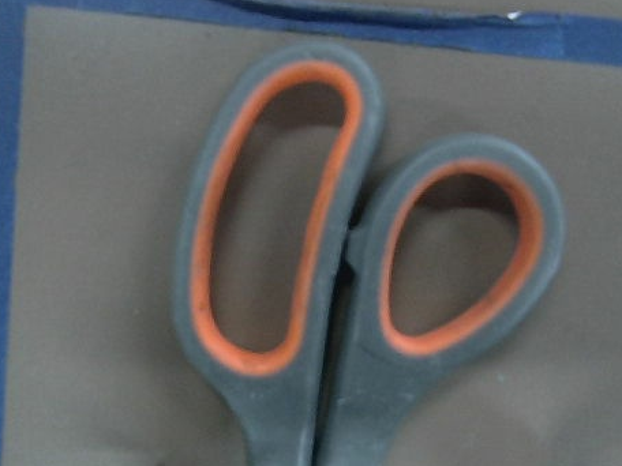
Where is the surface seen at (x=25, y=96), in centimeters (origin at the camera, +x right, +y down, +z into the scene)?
(-6.0, -2.9, 13.5)

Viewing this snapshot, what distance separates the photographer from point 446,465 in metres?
0.143

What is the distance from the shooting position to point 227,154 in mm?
135

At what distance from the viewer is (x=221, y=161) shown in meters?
0.135

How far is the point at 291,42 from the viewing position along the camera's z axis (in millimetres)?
137

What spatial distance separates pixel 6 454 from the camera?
138 millimetres

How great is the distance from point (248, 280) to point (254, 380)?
22mm

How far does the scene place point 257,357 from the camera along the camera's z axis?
13.5 cm

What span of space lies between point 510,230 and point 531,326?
2.2 centimetres

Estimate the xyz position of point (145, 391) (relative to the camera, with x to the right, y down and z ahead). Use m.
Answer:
(-0.037, 0.035, 0.139)

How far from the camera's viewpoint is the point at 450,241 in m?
0.141

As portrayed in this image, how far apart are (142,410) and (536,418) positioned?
0.089 meters

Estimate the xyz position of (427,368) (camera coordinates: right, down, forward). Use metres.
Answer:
(0.025, 0.029, 0.134)

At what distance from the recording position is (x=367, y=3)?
0.138 m

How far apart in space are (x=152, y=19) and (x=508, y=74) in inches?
3.04

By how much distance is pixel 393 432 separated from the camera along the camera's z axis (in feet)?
0.456

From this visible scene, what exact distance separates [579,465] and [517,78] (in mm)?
89

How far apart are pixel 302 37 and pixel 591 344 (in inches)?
3.70
